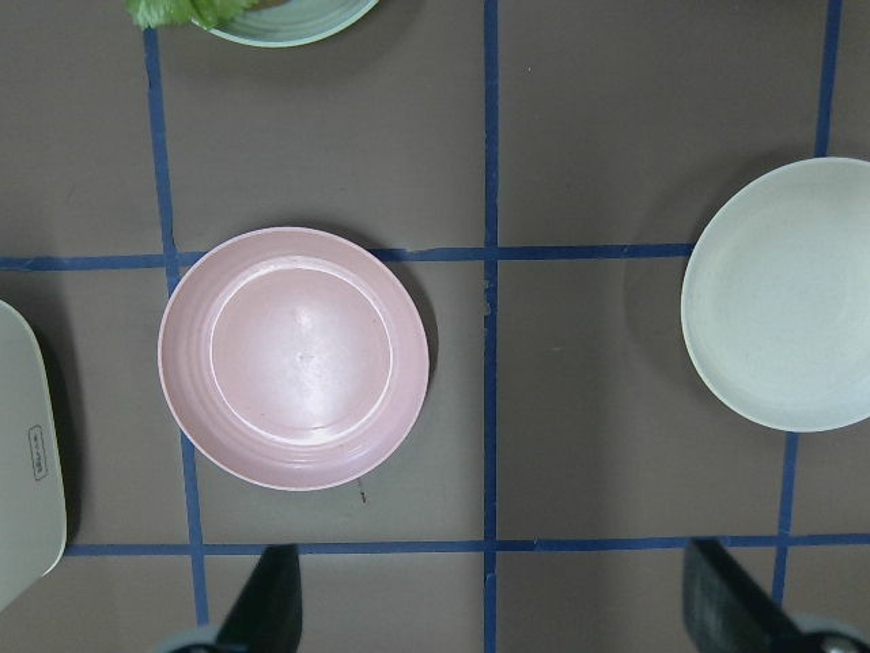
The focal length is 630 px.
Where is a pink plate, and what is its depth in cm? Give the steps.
Pixel: (292, 358)
Edges: (158, 359), (428, 359)
Span in the image = 428 - 158 = 270 px
Real span ≈ 20.6 cm
Depth = focal length * real span / span in the image = 630 * 20.6 / 270 = 48.1 cm
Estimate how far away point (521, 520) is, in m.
0.518
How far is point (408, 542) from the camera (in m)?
0.522
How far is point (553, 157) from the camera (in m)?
0.465
